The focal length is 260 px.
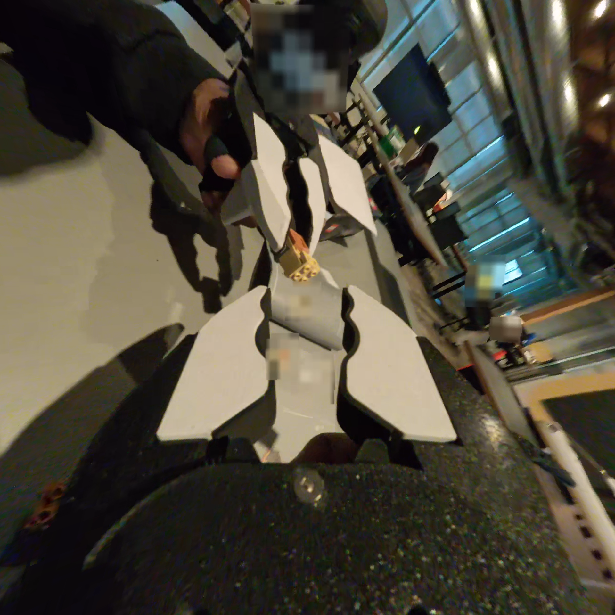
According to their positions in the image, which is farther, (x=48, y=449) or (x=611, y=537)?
(x=611, y=537)

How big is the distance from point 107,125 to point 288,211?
0.209m

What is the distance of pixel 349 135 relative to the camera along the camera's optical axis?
4652mm

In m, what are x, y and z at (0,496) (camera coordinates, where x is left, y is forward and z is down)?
(0.134, 0.113, 0.083)

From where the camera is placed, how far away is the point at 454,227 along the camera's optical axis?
9.923 ft

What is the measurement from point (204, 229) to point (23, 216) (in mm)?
132

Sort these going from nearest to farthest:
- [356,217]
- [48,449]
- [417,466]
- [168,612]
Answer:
[168,612]
[417,466]
[48,449]
[356,217]

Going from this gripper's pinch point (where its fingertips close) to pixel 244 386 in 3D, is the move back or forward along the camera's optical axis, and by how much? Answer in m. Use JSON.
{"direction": "back", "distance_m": 0.070}

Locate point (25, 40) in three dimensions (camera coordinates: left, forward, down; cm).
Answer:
(21.1, 19.3, -19.9)

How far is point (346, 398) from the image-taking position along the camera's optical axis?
0.071 m

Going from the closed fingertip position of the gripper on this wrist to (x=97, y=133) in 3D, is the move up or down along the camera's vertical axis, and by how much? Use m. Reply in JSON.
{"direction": "up", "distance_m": 0.147}

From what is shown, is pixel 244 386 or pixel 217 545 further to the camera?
pixel 244 386

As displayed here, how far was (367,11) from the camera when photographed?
0.508ft

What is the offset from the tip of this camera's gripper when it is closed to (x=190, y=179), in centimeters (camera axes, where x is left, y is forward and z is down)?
(13.1, 14.5, -13.4)

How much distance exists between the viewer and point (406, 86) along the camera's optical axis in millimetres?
4925

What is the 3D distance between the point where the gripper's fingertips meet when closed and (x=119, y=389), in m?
0.132

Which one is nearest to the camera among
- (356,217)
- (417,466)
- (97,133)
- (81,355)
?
(417,466)

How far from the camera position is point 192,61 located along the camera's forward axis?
20.8 cm

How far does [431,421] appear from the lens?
2.59 inches

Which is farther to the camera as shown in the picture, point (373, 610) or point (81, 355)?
point (81, 355)

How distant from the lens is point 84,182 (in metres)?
0.203

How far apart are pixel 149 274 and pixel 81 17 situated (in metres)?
0.188

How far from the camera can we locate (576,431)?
38.2cm

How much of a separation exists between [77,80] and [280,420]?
32.9cm

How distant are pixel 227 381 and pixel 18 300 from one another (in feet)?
0.519

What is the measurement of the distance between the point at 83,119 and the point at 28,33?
2.06 inches

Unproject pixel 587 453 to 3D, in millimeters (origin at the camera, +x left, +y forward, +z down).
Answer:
(-394, 364, 206)
